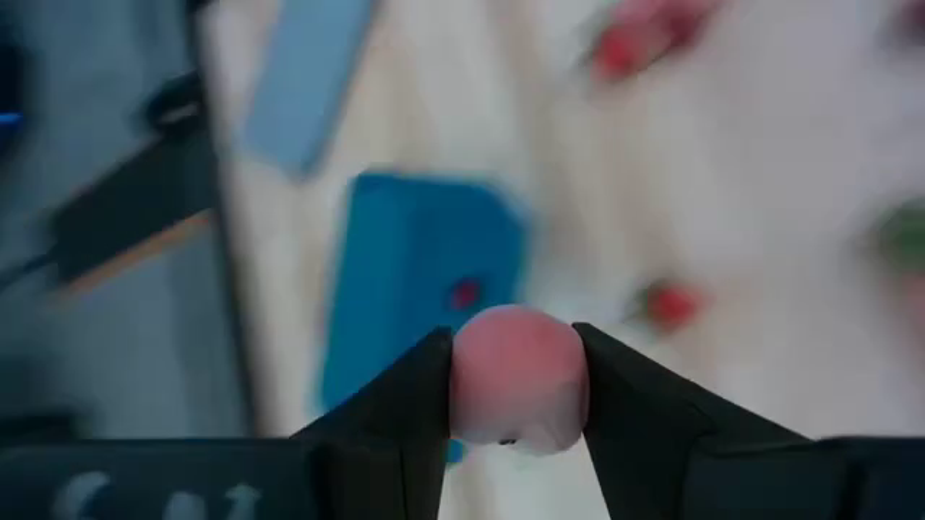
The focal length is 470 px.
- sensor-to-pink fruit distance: 89 mm
